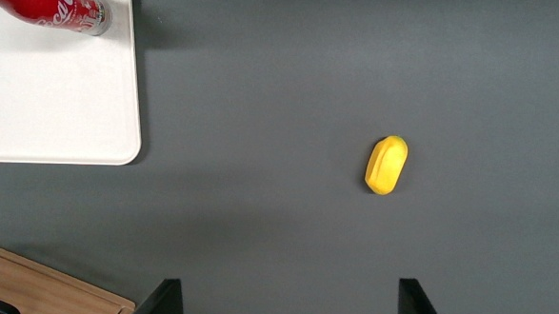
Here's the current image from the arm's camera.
To bring the fingertips to the coke bottle at (52,1), the gripper must move 25 cm to the left, 19 cm up and 24 cm forward.
